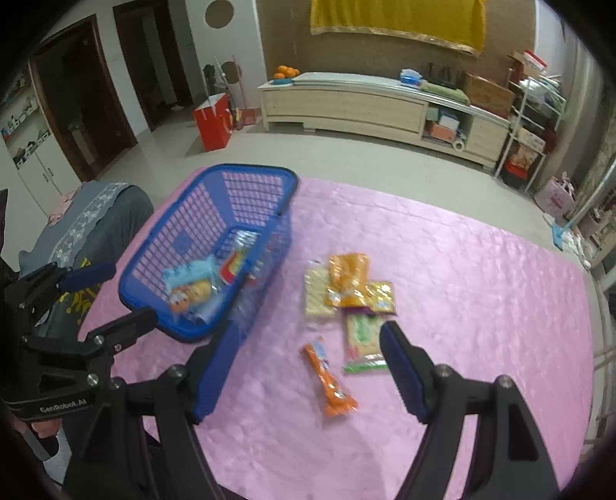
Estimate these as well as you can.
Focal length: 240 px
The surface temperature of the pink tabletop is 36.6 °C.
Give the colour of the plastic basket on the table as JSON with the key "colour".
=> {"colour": "blue"}
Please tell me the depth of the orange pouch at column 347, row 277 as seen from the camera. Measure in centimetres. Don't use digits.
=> Thirty-four centimetres.
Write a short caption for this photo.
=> Robot arms over packets and a basket
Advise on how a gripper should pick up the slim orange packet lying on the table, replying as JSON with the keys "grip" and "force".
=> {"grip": "pinch across the narrow middle", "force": "gentle, to avoid crushing the contents"}
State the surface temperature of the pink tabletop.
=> The pink tabletop's surface temperature is 36.6 °C.
